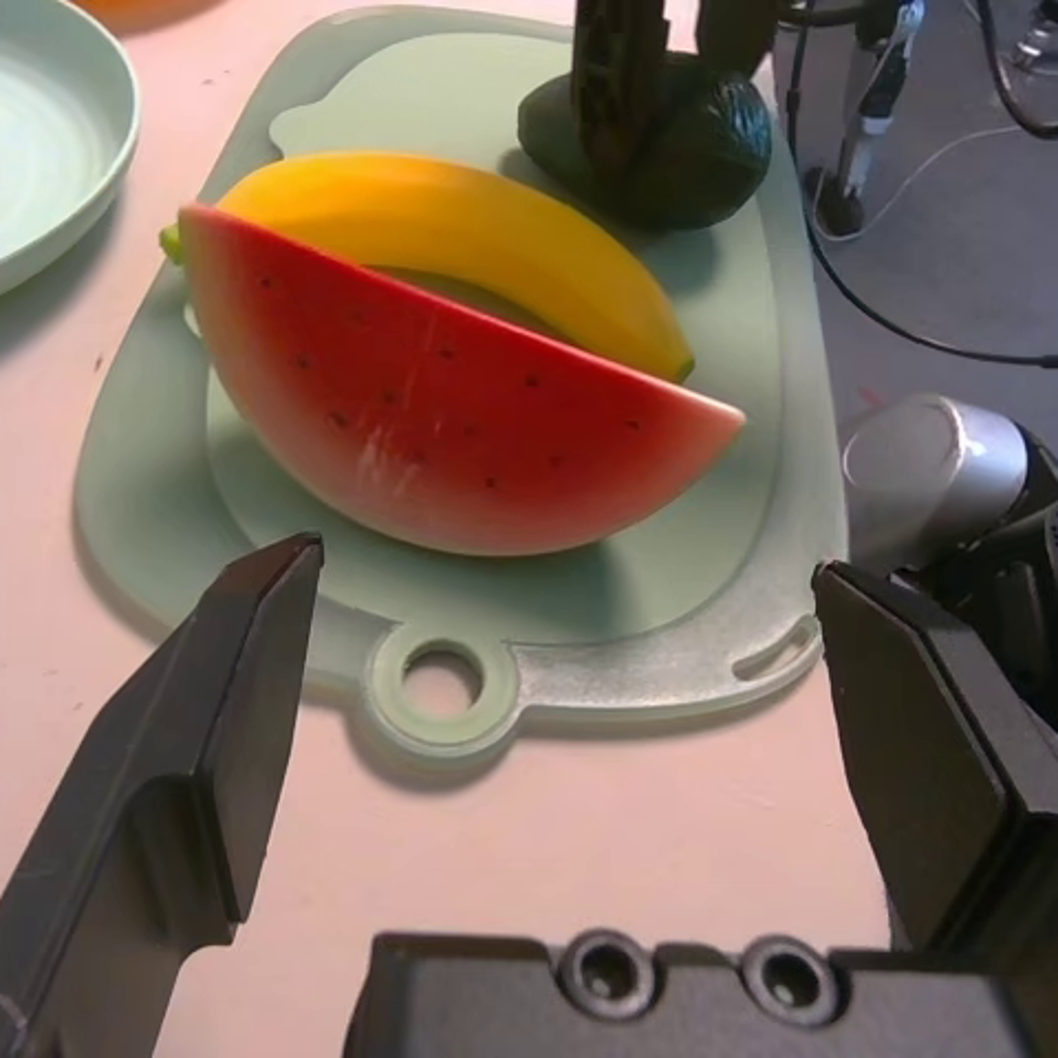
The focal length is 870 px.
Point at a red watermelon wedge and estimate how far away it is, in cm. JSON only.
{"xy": [468, 435], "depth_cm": 18.5}
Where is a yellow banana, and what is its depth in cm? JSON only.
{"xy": [371, 208], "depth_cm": 26.5}
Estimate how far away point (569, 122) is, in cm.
29.3
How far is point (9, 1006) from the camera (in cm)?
6.0
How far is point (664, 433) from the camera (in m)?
0.176
